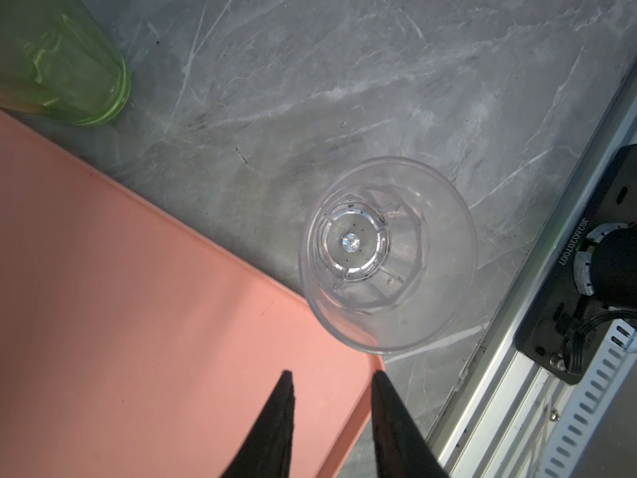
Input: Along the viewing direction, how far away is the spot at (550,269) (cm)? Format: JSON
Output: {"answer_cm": 22.3}
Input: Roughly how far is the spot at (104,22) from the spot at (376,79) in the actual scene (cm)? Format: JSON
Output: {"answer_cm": 18.8}
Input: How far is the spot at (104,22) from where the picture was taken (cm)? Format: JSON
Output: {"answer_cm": 18.5}
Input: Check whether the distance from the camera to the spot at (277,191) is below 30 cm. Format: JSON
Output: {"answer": true}
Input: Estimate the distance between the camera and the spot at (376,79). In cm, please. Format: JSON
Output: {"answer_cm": 20.2}
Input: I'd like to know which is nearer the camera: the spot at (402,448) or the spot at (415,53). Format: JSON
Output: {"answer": "spot at (402,448)"}
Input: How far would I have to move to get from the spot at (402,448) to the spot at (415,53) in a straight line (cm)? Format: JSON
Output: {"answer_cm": 23.6}
